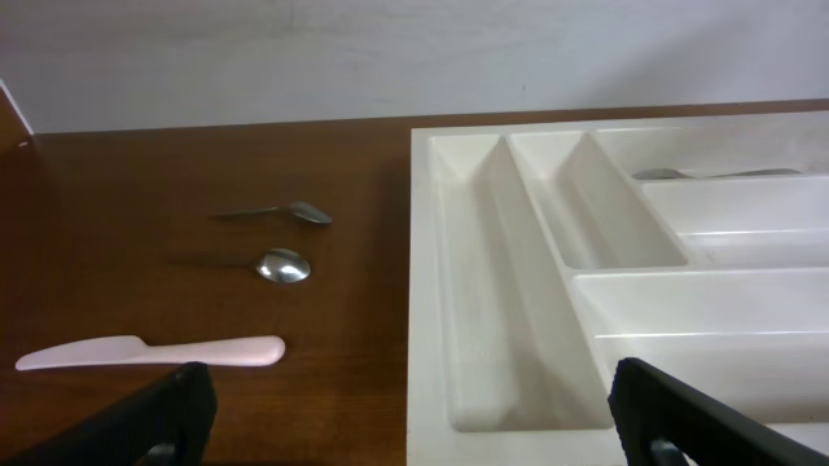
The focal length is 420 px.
(1) How far must the jaws travel forward to reach the level of the spoon located at 301,207? Roughly is fine.
Solution: 12 inches
(2) hmm, the spoon located at 301,207... left of my hand or right?
Solution: Left
(3) sideways move needed to align with the white plastic knife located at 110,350? Roughly is fine.
Solution: 8 inches left
(4) Tell me whether the jaws would still fall short of the white plastic knife once pushed 7.9 inches along their axis. Reply YES or NO.
Solution: NO
